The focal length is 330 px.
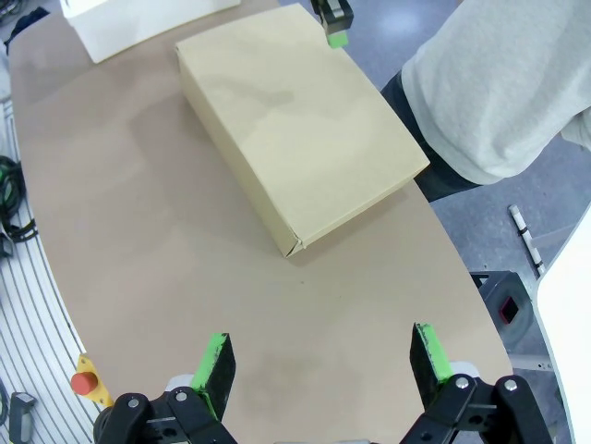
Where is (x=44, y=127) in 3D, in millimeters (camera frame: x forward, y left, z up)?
(469, 459, 188)

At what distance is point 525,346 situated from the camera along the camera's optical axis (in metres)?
1.462

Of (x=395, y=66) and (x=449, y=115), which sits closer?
(x=449, y=115)

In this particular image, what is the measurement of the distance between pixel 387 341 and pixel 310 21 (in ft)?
1.666

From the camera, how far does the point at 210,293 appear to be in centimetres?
45.7

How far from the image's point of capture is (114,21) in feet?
1.465

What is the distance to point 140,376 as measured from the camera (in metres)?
0.414

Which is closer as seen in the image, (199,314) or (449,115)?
(199,314)

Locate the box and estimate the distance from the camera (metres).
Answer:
(295, 120), 0.403 metres

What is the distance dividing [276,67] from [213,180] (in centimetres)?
19.1

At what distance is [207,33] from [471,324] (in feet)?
2.057

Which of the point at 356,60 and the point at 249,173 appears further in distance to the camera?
the point at 356,60

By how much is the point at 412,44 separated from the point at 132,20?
6.597 feet

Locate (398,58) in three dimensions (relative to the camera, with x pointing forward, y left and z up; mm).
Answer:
(1862, -655, 1083)

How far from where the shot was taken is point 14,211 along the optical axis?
53.7 centimetres

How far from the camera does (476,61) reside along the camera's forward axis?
46.3 centimetres

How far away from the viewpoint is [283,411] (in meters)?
0.433

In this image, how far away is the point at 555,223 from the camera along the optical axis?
1674 mm
